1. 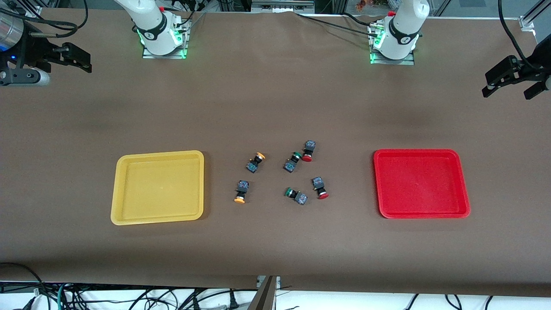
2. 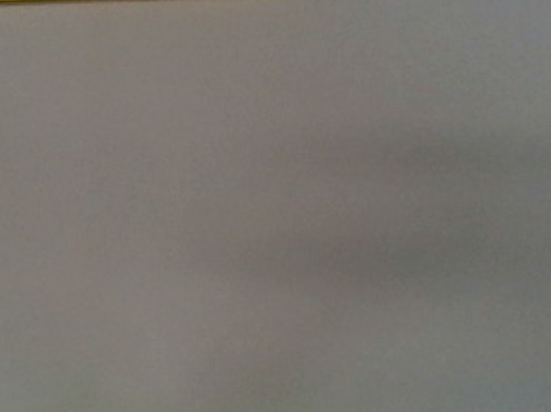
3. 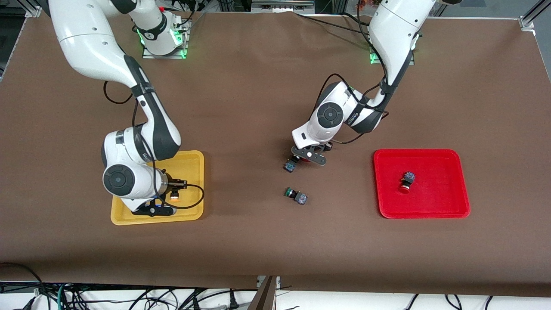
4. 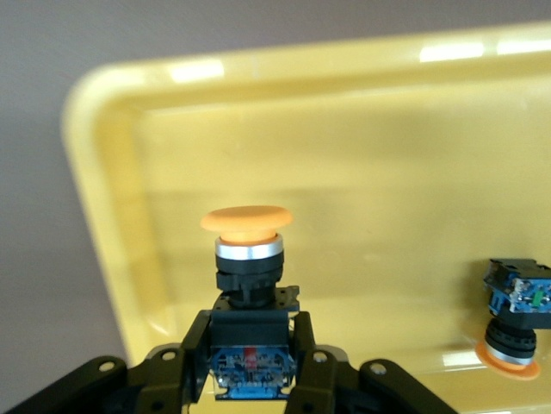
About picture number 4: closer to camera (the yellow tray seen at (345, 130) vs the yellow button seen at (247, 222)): The yellow button.
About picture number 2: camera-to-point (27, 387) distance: 0.680 metres.
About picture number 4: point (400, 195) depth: 0.218 metres.
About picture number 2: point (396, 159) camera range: 0.651 metres.
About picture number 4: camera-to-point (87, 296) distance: 0.238 metres.
